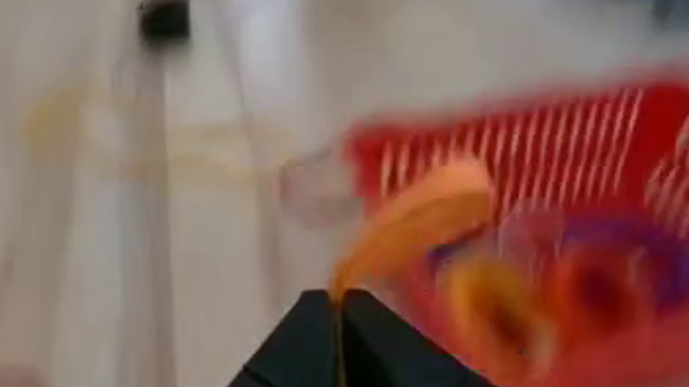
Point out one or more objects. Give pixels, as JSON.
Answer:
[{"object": "orange rubber band", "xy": [417, 221]}]

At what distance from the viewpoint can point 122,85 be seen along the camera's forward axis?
0.369 meters

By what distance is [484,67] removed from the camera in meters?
0.395

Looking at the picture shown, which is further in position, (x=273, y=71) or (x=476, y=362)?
(x=273, y=71)

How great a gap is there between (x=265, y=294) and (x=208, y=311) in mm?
24

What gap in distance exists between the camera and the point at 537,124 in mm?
265

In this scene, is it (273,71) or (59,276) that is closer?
(59,276)

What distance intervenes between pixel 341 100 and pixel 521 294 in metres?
0.171

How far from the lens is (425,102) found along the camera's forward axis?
0.364 meters

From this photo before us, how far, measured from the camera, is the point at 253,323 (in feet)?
0.797

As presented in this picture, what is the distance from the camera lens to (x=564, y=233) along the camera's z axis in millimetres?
275

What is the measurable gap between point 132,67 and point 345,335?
1.110 ft

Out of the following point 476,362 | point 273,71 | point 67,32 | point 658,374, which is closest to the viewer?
point 476,362

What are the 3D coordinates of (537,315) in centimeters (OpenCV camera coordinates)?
(6.6, 4.2, 22.6)

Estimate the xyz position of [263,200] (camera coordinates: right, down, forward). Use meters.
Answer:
(-0.039, 0.003, 0.297)

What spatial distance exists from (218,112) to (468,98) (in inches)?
5.56

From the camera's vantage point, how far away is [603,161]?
0.938ft

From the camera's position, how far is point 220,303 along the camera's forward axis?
0.250 m
